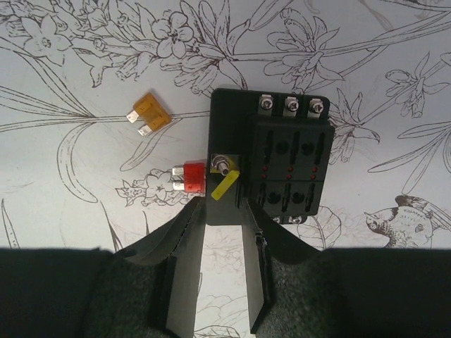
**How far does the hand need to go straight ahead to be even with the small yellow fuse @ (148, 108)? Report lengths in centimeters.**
4 cm.

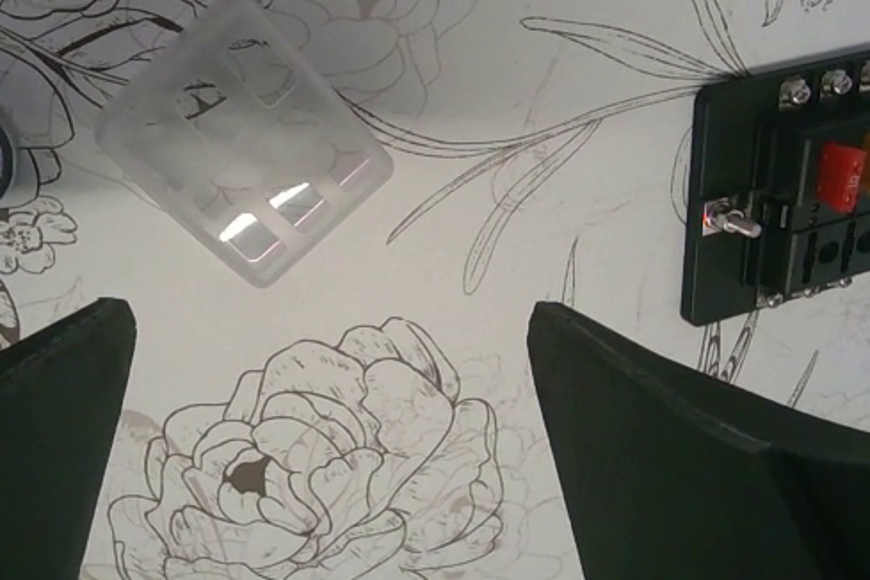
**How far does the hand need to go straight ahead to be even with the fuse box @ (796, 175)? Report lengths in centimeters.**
7 cm.

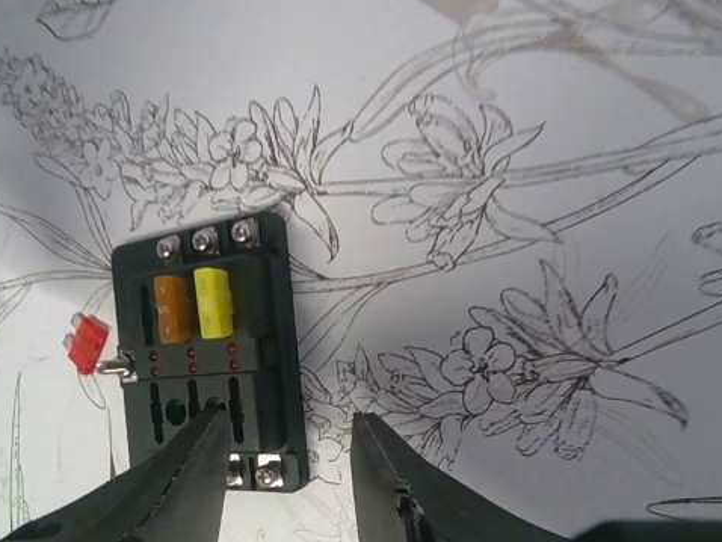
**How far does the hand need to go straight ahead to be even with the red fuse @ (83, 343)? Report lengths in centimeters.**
7 cm.

